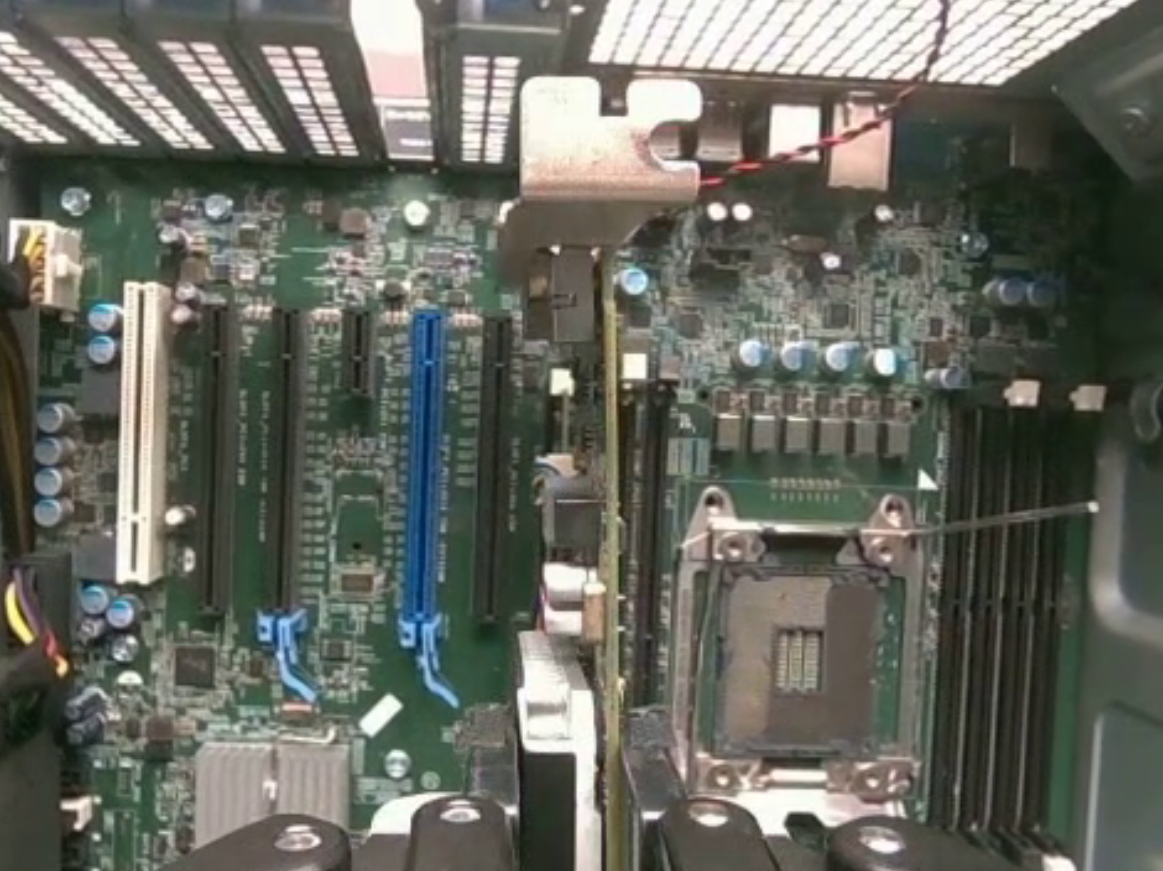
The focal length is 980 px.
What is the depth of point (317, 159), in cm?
28.3
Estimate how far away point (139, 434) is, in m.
0.276
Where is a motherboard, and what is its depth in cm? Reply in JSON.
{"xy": [320, 481], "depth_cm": 29.1}
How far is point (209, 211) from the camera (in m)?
0.287
